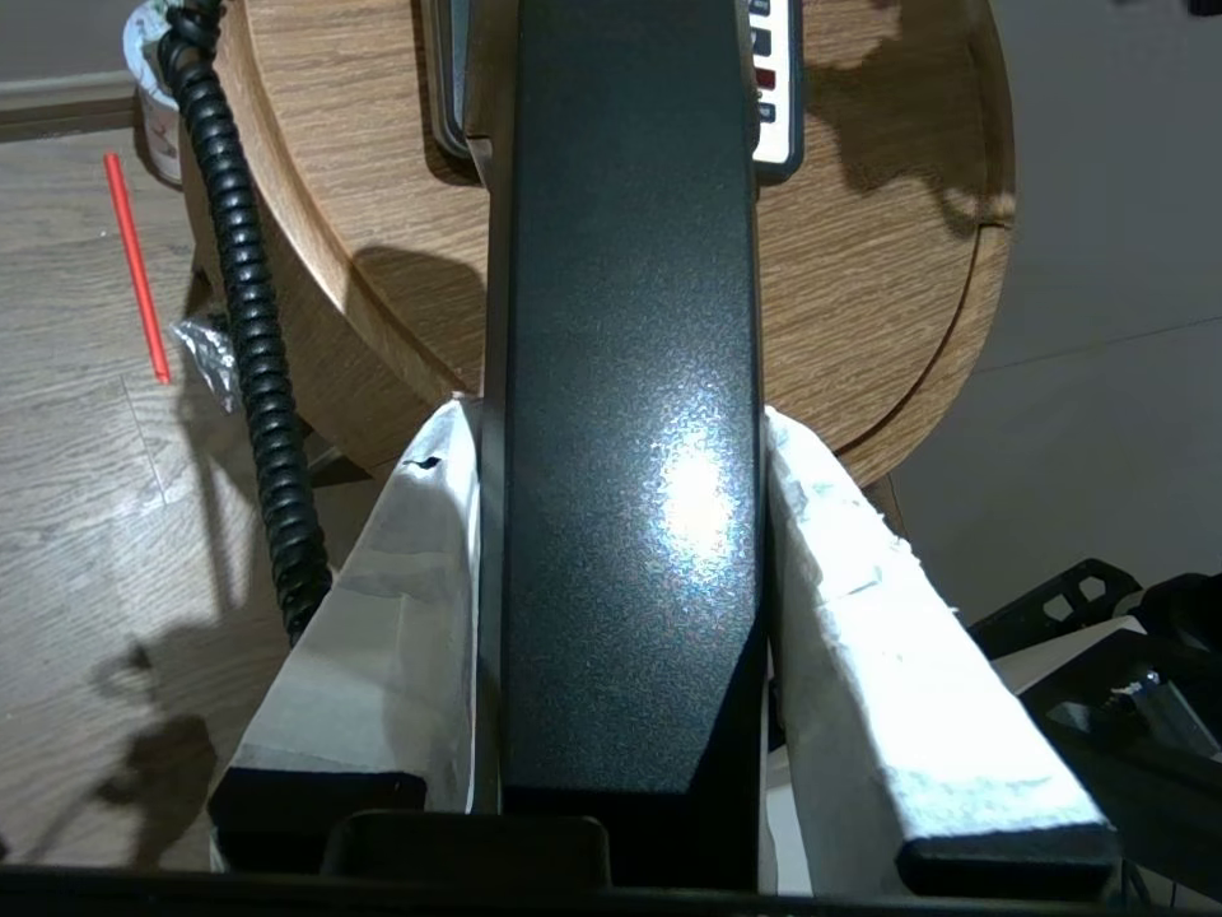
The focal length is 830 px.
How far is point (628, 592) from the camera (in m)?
0.09
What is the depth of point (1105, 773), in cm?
29.1
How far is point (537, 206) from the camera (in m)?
0.11
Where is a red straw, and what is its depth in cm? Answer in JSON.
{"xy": [113, 163], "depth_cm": 83.0}
